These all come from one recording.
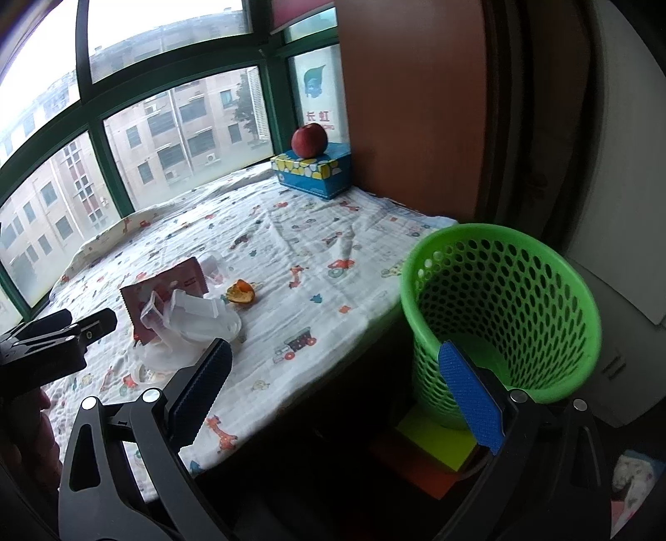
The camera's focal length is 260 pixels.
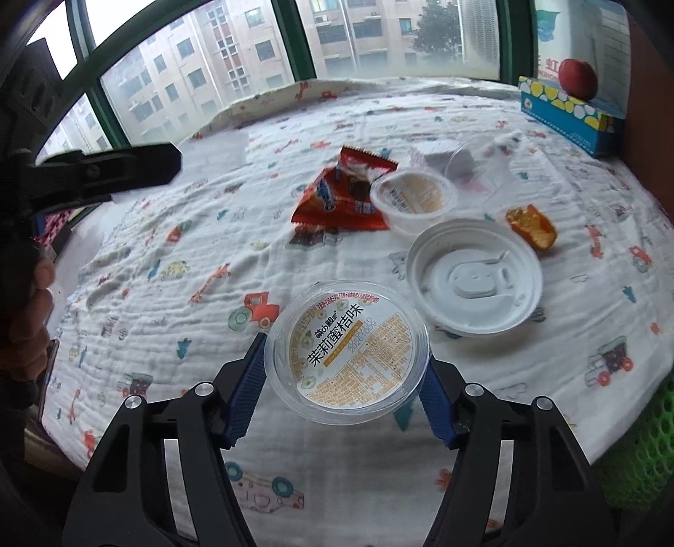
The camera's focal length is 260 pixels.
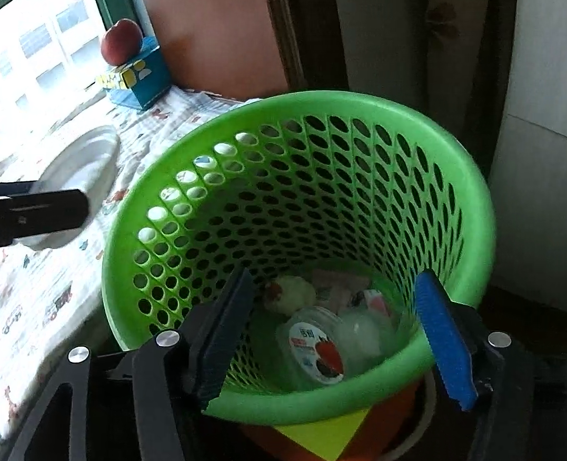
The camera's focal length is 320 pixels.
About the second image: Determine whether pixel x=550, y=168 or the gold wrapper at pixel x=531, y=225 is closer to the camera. gold wrapper at pixel x=531, y=225
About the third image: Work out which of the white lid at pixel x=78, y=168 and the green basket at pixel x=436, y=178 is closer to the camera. white lid
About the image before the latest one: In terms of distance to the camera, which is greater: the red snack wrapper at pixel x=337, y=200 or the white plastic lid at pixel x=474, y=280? red snack wrapper
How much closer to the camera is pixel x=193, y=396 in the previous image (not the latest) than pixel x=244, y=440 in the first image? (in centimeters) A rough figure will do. 13
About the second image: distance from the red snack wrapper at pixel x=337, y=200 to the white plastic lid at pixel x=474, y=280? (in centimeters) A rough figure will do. 13
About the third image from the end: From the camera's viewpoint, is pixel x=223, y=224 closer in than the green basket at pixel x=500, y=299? No
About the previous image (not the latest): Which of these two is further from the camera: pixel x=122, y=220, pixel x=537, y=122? pixel x=122, y=220
